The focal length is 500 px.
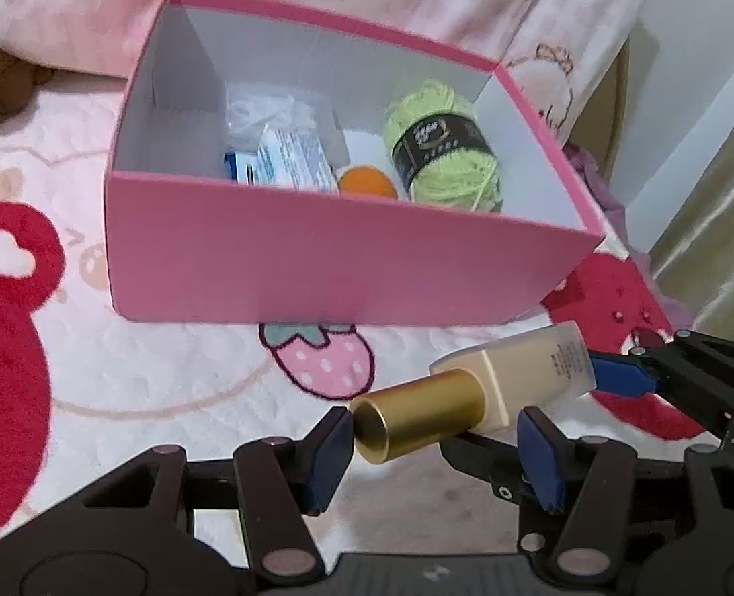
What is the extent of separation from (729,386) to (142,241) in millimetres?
261

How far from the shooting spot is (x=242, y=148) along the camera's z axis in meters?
0.351

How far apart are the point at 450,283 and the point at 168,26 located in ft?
0.893

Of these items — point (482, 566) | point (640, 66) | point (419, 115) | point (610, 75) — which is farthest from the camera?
point (640, 66)

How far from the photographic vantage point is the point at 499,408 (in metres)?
0.170

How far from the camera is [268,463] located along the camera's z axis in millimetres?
93

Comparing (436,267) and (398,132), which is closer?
(436,267)

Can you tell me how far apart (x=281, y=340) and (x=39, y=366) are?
143mm

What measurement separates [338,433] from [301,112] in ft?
1.027

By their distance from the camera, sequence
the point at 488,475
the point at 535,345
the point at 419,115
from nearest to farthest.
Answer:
the point at 488,475 < the point at 535,345 < the point at 419,115

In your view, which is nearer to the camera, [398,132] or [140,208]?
[140,208]

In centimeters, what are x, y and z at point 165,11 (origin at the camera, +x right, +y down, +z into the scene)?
(-14.9, -19.9, 29.2)

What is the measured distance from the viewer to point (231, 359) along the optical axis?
27.3 centimetres

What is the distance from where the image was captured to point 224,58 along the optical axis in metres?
0.342

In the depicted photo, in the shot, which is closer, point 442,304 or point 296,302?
point 296,302

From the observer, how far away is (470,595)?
5.3 centimetres

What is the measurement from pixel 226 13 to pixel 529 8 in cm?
27.8

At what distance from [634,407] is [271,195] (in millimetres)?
315

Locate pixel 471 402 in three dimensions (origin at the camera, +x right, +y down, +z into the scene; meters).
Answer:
(0.036, 0.036, 0.169)

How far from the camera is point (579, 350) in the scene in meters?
0.200

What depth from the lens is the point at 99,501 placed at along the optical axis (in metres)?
0.077

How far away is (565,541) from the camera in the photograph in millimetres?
61

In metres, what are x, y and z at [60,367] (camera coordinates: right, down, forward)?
(-0.164, 0.036, 0.228)
